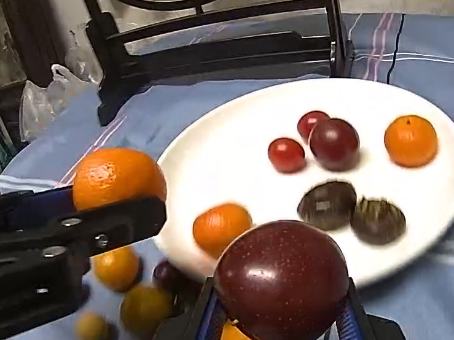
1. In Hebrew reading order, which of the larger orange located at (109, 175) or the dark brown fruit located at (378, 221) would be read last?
the larger orange
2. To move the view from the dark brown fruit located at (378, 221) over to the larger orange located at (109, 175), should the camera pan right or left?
left
